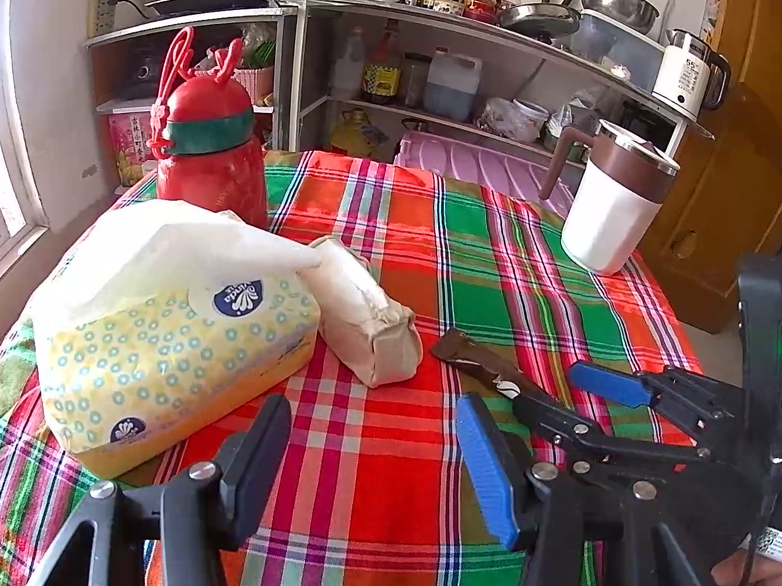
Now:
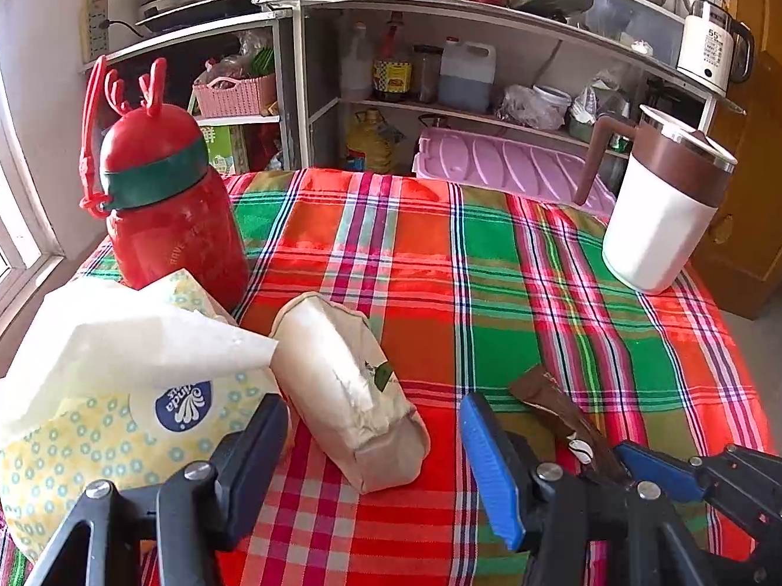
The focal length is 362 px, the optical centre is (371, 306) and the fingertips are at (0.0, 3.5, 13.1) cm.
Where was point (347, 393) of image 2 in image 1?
[366, 297]
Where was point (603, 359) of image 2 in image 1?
[558, 315]
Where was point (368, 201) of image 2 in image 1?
[366, 181]
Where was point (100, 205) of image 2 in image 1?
[162, 148]
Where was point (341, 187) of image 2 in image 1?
[344, 168]
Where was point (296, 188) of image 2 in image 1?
[305, 165]
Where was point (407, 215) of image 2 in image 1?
[398, 195]
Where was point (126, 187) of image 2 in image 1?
[186, 137]
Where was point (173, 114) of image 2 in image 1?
[232, 84]
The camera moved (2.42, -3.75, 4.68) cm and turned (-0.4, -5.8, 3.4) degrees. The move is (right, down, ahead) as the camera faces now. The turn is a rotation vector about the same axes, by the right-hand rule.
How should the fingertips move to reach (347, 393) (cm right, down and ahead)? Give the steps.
Match in image 1: (366, 297)
Lens distortion: small
Corrected for the turn = (366, 297) rotated by (0.4, 5.8, -3.4) degrees = (402, 294)
Parallax in y = 294 - 393 = -99 px
Pixels from centre = 294 - 306 = -12 px
Depth = (focal length * move down - pixels from centre * move ahead) / parallax = (362 * (-3.75) - (-12) * 4.68) / (-99) = (-1357.5 - (-56.16)) / (-99) = -1301.34 / (-99) = 13.1 cm
Right of the camera = (x - centre x) * depth / focal length = (347 - 371) * 13.1 / 362 = -0.9 cm
Down from the camera = (y - centre y) * depth / focal length = (393 - 306) * 13.1 / 362 = 3.1 cm
From the fingertips = (right, down, depth) - fingertips = (-0.9, 3.1, 13.1) - (0.0, 3.5, 13.1) = (-0.9, -0.4, 0.0) cm
Between the fingers? yes
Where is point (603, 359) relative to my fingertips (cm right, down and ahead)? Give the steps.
Match in image 1: (558, 315)
Lens distortion: too large to triangulate
Depth by eye ~ 18.8 cm
Right of the camera ~ 14.3 cm
Down from the camera ~ 3.3 cm
From the fingertips = (right, down, depth) - fingertips = (14.3, 3.3, 18.8) - (0.0, 3.5, 13.1) = (14.3, -0.2, 5.7) cm
Between the fingers? no
